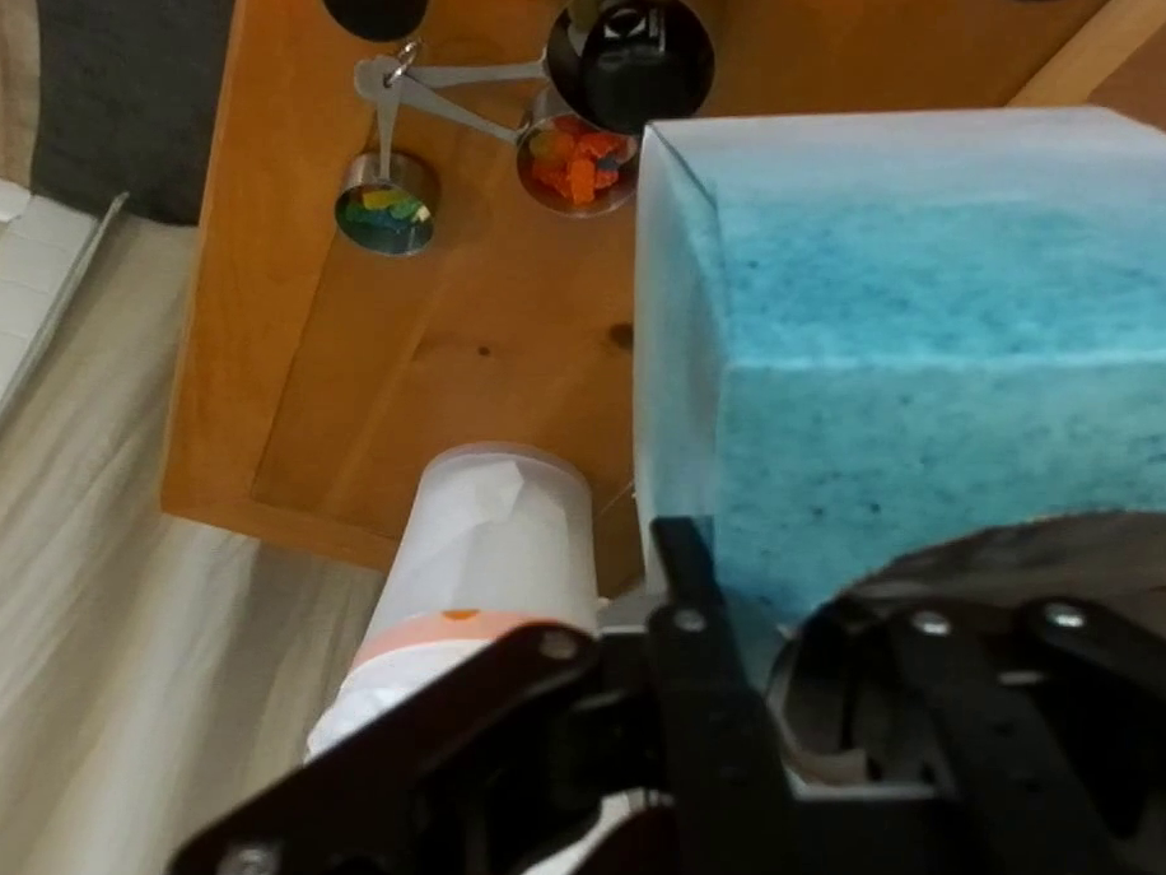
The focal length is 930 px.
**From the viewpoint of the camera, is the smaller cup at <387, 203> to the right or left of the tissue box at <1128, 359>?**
Left

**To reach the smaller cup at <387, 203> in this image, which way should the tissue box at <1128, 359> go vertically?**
Up

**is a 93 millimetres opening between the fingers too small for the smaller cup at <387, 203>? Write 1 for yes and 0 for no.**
0

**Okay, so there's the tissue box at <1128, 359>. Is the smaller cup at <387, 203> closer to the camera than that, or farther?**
Farther

